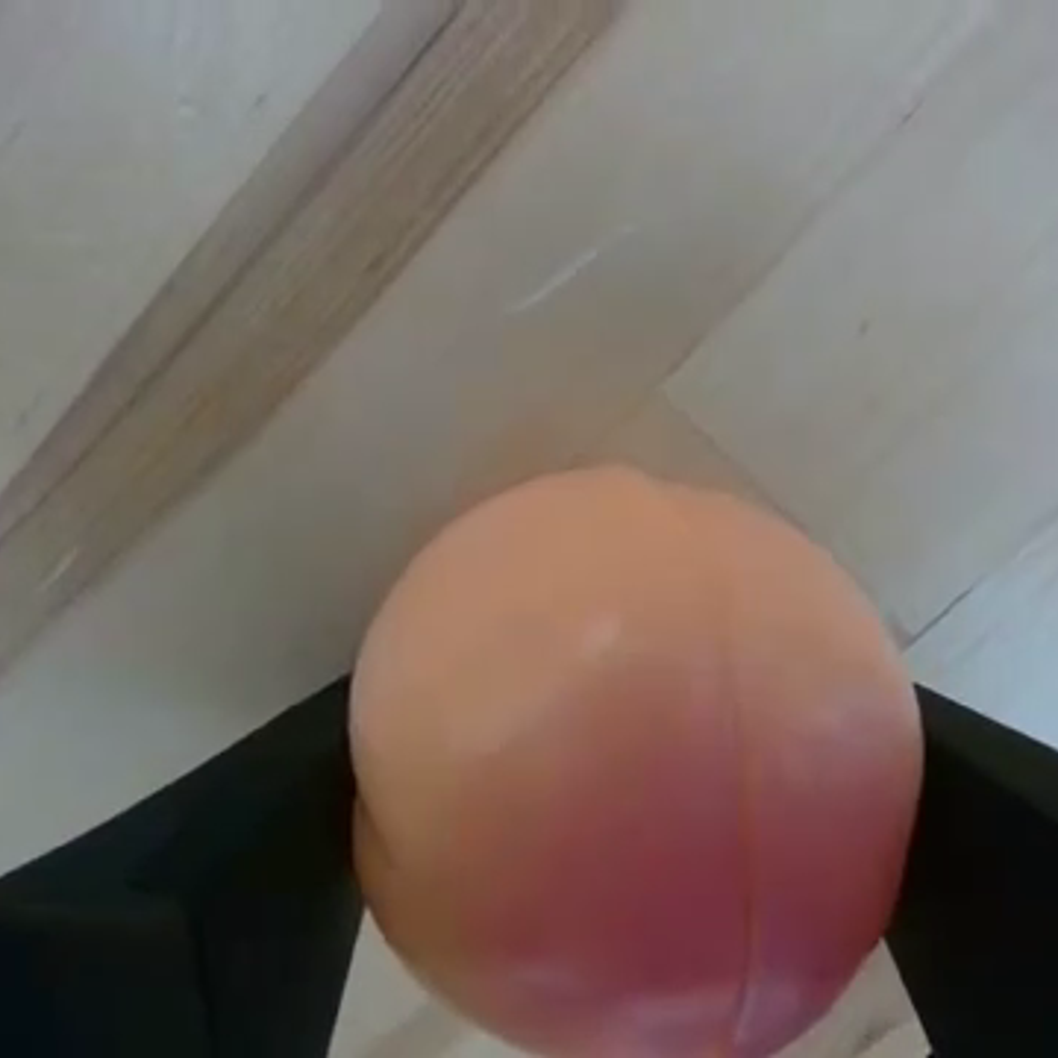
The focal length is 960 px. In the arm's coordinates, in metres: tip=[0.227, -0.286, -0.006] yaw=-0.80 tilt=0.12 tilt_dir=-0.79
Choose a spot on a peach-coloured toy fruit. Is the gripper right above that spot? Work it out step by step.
Peach-coloured toy fruit: pixel (636, 747)
Spot straight below the gripper: (599, 706)
Error right in the image ≈ -0.004 m
Error up in the image ≈ 0.015 m (as if seen from straight overhead; perspective puts the point's pixel below the landing spot)
Image right, in the arm's axes = (cos(yaw), sin(yaw)) = (cos(-0.80), sin(-0.80)) = (0.697, -0.717)
Image up, in the arm's axes = (-sin(yaw), cos(yaw)) = (0.717, 0.697)
Move = error right × image right + error up × image up = -0.004 × (0.697, -0.717) + 0.015 × (0.717, 0.697) = (0.008, 0.013) m
New position = tip + move = (0.227, -0.286) + (0.008, 0.013) = (0.235, -0.273) m
Length of the move = √(0.008² + 0.013²) = 0.015 m
Lined up (within 0.02 m)? 0.015 < 0.02, so yes
